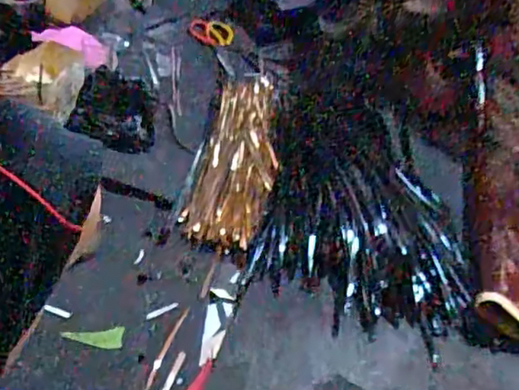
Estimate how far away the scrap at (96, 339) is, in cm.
72.0
